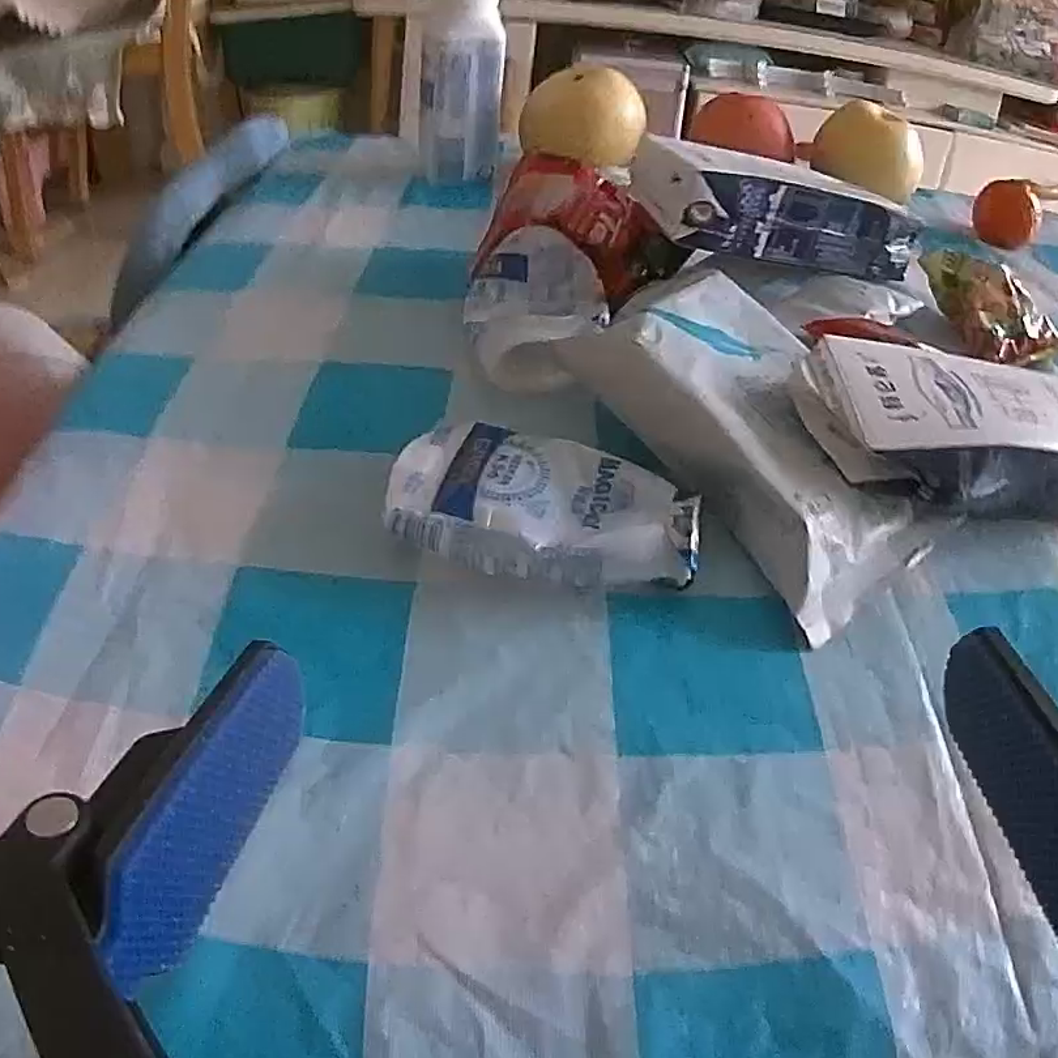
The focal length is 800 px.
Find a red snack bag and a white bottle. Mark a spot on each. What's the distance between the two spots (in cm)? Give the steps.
Red snack bag: at (557, 193), depth ≈ 36.4 cm
White bottle: at (463, 29), depth ≈ 43.2 cm
Difference across the image ≈ 14.2 cm
Depth difference = 43.2 - 36.4 = 6.8 cm
Straight-line distance = √(difference across the image² + depth difference²) = √(14.2² + 6.8²) = 15.7 cm
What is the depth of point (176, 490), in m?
0.24
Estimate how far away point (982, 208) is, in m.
0.52
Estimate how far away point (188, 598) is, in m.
0.21
